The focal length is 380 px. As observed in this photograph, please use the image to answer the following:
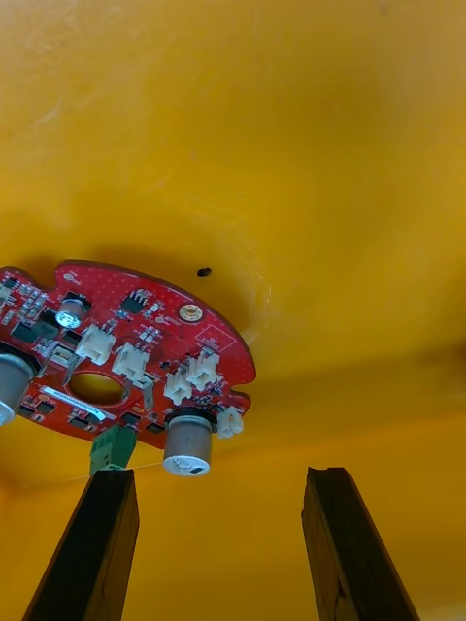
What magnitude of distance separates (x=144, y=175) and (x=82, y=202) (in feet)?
0.058

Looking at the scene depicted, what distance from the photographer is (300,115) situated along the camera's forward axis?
0.088 meters

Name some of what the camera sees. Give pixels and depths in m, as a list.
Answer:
- circuit board [126,354]: 0.106 m

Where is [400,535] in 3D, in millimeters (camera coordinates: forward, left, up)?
(134, -63, -83)

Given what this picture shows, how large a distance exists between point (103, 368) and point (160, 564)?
8.3 cm

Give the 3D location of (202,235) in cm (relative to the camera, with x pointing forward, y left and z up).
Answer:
(10.4, 0.6, 1.8)

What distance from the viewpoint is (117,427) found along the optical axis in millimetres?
139

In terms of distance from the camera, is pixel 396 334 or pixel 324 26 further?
pixel 396 334

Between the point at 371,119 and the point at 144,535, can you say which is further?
the point at 144,535

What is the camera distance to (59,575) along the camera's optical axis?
0.237ft

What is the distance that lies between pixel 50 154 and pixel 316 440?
5.70 inches

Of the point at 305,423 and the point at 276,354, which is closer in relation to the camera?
the point at 276,354

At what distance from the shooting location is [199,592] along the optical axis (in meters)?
0.133

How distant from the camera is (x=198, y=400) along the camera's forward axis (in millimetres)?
128

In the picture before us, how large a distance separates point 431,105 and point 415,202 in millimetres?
24

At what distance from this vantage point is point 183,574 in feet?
0.452

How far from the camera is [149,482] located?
16.6 centimetres

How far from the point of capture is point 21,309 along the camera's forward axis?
0.099 metres
